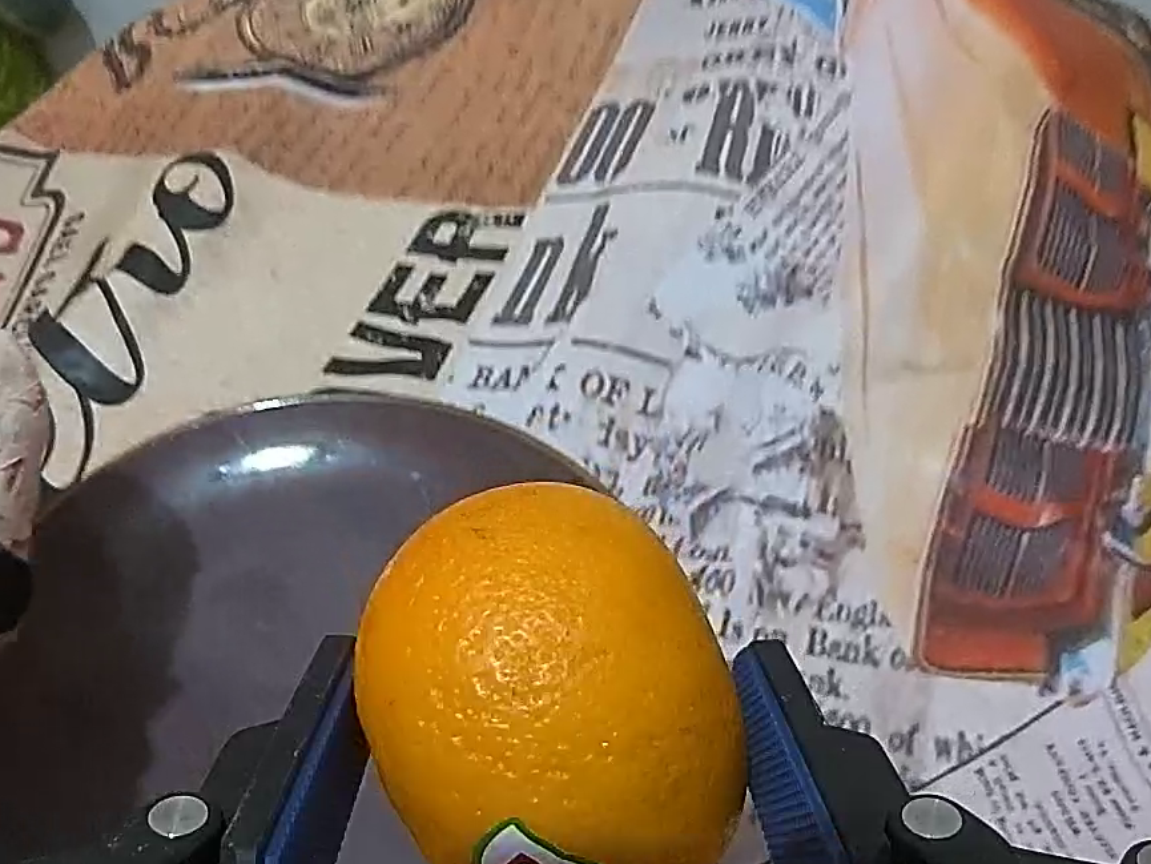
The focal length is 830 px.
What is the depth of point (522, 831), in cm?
8.6
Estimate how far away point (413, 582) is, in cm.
10.3
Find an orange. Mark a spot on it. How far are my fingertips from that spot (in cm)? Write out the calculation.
Where the fingertips would meet: pixel (554, 685), depth ~ 12.9 cm
Orange: pixel (544, 691), depth ~ 8.9 cm
Forward = object depth - fingertip depth = 8.9 - 12.9 = -4.0 cm
Right of the fingertips ~ -0.1 cm
Down from the fingertips ~ -1.1 cm
Distance = sqrt(forward**2 + right**2 + down**2) = sqrt((-4.0)**2 + (-0.1)**2 + (-1.1)**2) = 4.1 cm
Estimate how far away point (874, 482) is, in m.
0.202
